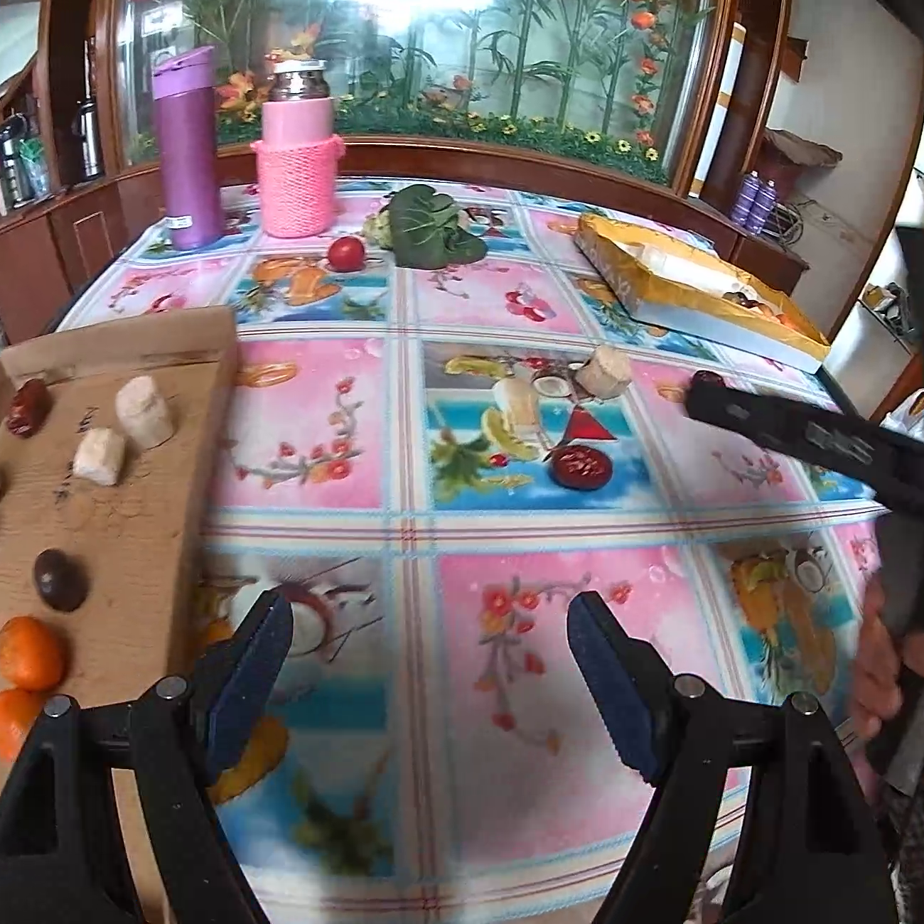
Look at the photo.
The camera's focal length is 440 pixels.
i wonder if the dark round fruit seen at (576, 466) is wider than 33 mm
no

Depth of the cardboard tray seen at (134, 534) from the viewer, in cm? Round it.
The cardboard tray seen at (134, 534) sits about 16 cm away.

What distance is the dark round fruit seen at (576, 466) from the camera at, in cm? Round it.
Maybe 20 cm.

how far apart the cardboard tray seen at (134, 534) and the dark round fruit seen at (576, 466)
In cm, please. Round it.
About 21 cm, straight-line.

